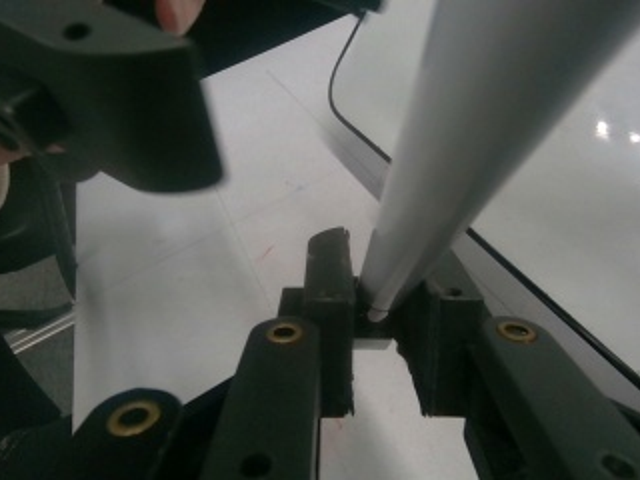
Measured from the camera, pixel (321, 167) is 297 mm away.
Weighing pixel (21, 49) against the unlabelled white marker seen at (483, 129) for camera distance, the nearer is the unlabelled white marker seen at (483, 129).
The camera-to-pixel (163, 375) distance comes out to 215 mm.
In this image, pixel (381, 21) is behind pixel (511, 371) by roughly 200 mm.
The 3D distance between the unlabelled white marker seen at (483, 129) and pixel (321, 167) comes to 261 mm.
